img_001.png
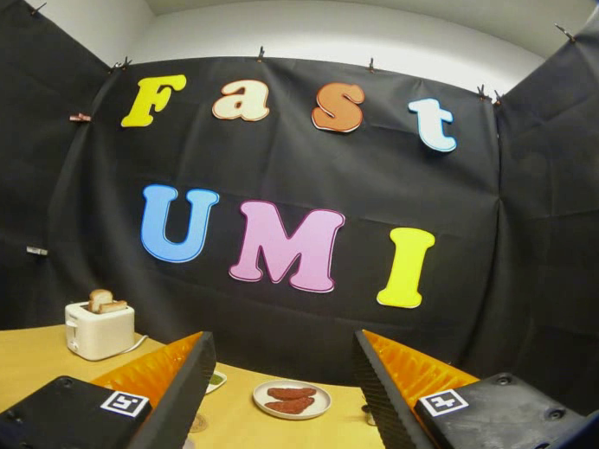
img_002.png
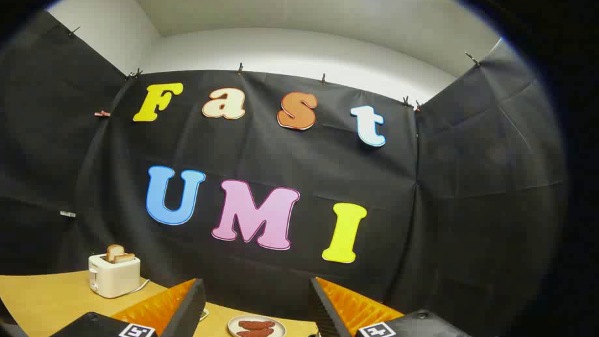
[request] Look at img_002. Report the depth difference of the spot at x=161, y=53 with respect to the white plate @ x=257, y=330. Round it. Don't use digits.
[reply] eighty-six centimetres
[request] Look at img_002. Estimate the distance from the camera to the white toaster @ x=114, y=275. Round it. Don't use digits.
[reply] forty-three centimetres
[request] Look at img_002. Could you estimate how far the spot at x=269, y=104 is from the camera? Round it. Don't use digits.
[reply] one hundred nine centimetres
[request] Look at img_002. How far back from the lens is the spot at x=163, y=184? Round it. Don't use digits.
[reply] eighty-eight centimetres
